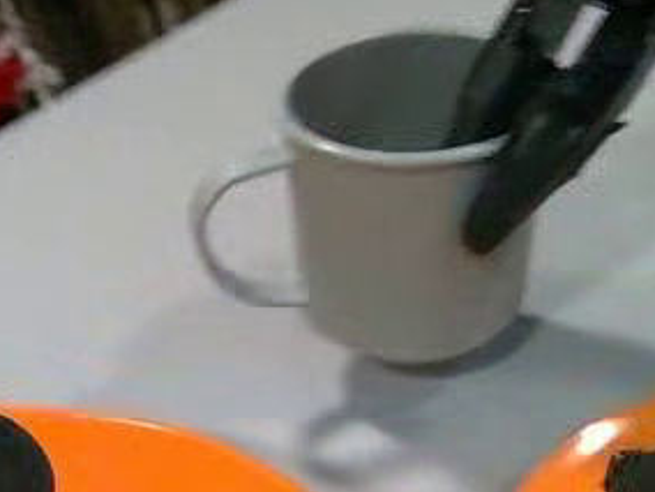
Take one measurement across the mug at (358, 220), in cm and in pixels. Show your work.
Actual size ≈ 9.8 cm
Opposite edges: (318, 59), (393, 361)
Apparent size = sqrt((393 - 318)^2 + (361 - 59)^2) = 311 px
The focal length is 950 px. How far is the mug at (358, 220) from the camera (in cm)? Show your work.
Depth = focal length * actual size / apparent size = 950 * 9.8 / 311 = 29.9 cm
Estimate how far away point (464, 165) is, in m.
0.255
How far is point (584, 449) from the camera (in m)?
0.268
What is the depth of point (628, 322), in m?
0.319
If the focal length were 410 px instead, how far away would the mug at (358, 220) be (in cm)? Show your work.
Depth = focal length * actual size / apparent size = 410 * 9.8 / 311 = 12.9 cm
